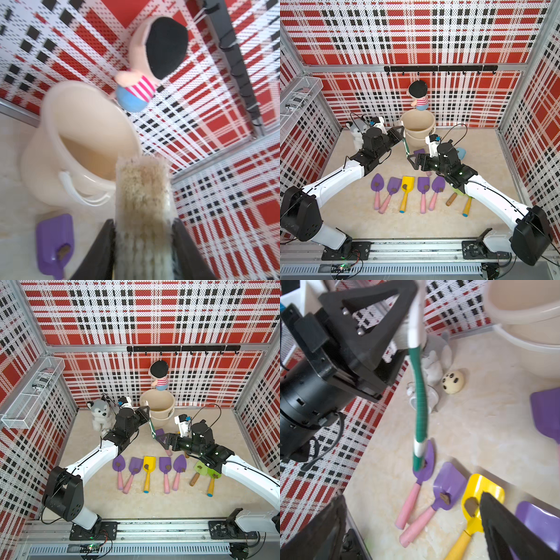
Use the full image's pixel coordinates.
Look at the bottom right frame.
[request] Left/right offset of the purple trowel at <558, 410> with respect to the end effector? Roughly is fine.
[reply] Should be 0.26 m to the right.
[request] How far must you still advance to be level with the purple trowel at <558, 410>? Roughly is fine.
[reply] About 0.20 m, forward only.
